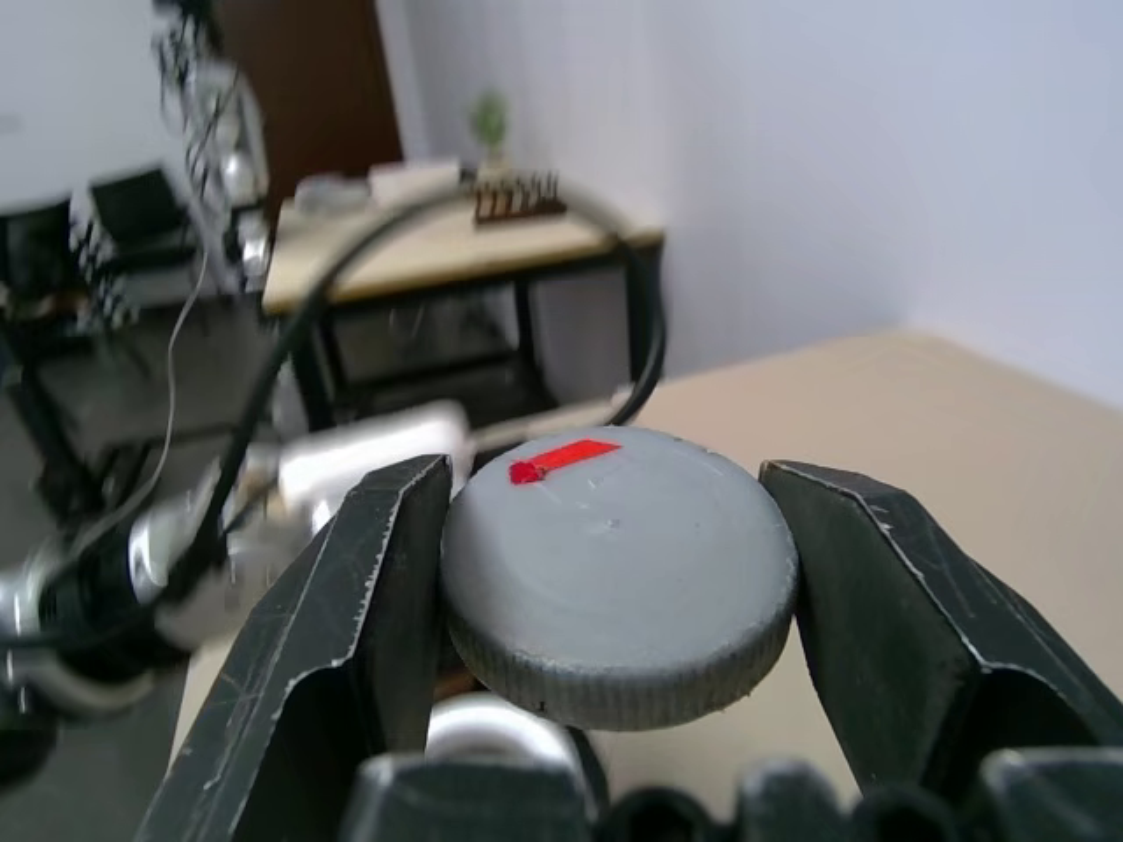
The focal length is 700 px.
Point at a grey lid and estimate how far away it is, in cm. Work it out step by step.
Location: (618, 586)
Edge pixels: (443, 578), (795, 578)
Span in the image = 795 − 443 = 352 px
Physical span ≈ 4.3 cm
Distance from the camera = focal length × physical span / span in the image = 700 × 4.3 / 352 = 8.6 cm
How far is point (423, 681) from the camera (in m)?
0.079
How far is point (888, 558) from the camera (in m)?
0.069
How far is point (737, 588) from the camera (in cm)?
8.2
